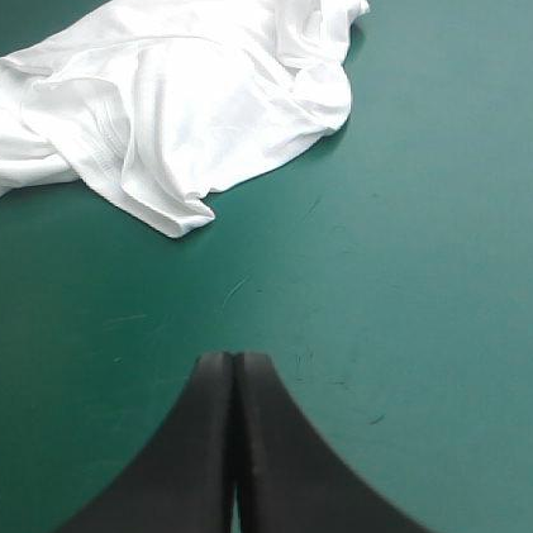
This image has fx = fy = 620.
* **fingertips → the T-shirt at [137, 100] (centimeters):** 33.6
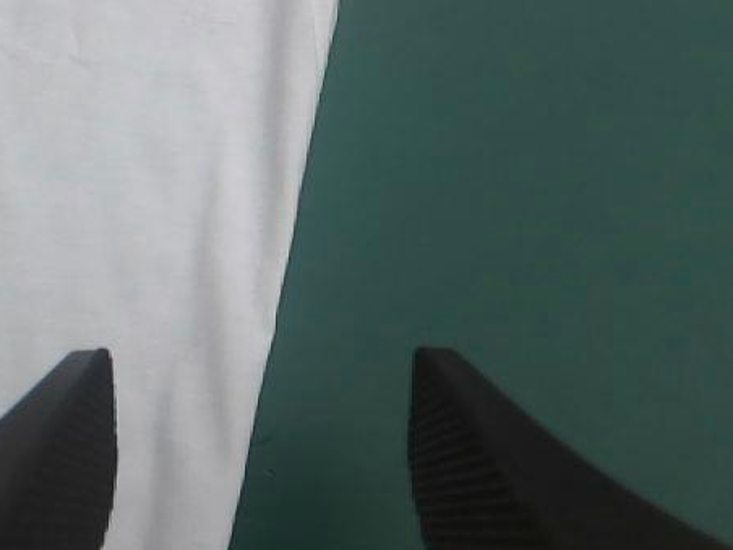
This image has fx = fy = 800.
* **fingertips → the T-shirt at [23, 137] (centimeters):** 21.7
